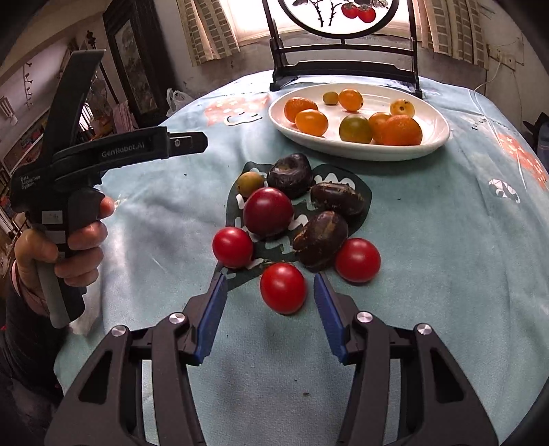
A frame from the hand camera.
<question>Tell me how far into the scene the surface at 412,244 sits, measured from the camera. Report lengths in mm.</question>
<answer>approximately 134 millimetres</answer>
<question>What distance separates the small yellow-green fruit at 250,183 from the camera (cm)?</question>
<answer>approximately 19.4 centimetres</answer>
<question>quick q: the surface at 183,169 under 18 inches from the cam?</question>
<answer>yes</answer>
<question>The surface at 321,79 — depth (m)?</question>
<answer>approximately 0.449 metres</answer>
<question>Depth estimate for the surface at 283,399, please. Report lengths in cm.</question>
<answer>approximately 9.1 centimetres</answer>
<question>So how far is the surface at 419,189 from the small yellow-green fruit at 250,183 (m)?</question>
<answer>approximately 0.164 metres</answer>
